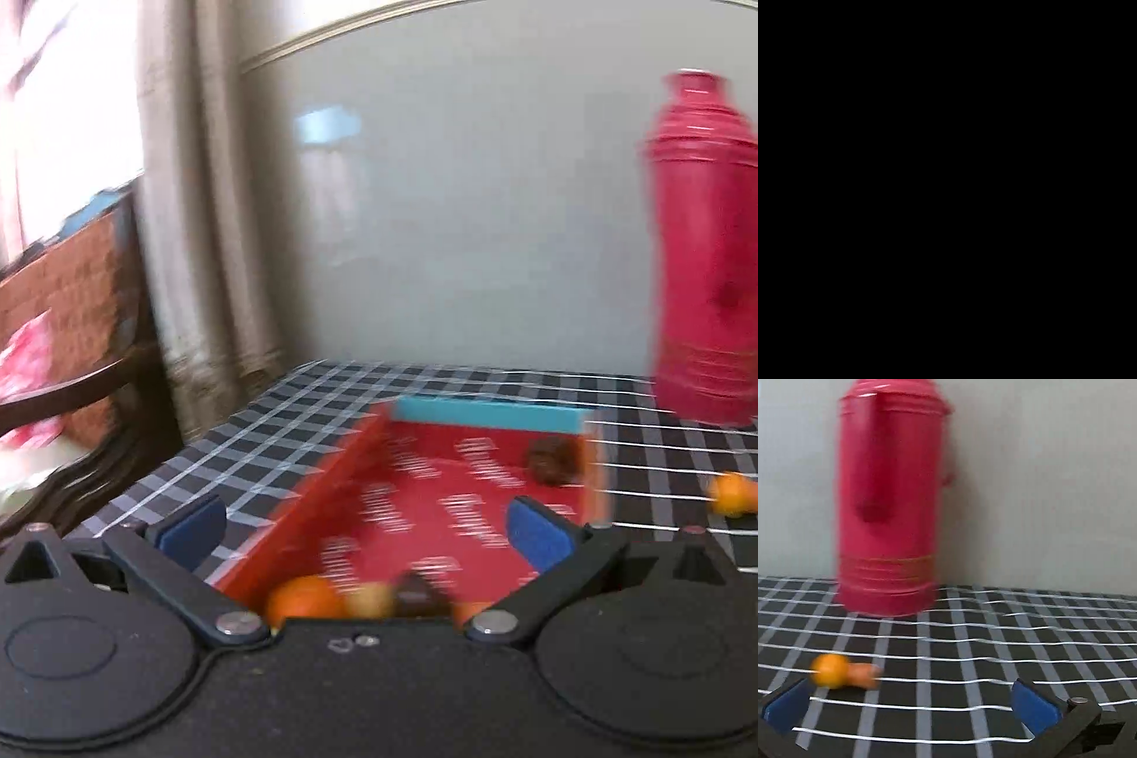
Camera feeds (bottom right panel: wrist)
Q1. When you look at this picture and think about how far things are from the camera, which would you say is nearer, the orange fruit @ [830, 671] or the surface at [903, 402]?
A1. the orange fruit @ [830, 671]

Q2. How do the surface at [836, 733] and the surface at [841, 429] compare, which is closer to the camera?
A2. the surface at [836, 733]

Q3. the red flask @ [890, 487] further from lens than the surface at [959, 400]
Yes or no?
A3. no

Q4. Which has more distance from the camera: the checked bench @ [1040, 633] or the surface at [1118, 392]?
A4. the surface at [1118, 392]

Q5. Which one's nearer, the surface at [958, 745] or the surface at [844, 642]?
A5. the surface at [958, 745]

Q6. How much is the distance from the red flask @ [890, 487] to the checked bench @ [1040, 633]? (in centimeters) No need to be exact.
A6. 27 centimeters

